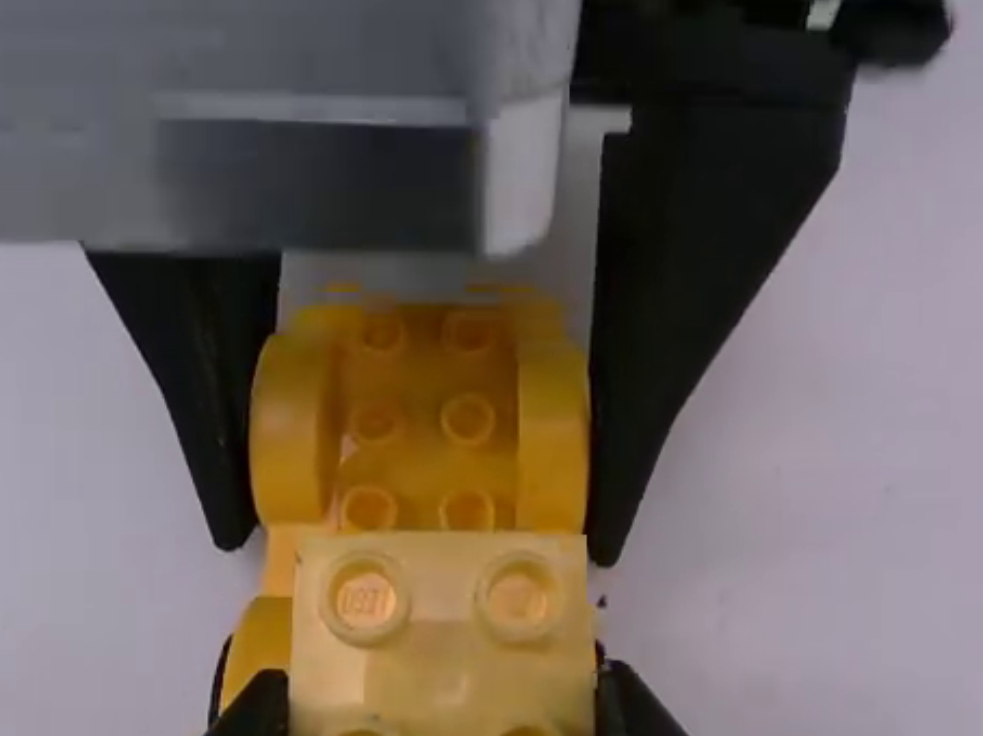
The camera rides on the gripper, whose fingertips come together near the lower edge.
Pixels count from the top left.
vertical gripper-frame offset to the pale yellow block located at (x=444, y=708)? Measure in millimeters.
up 4 mm
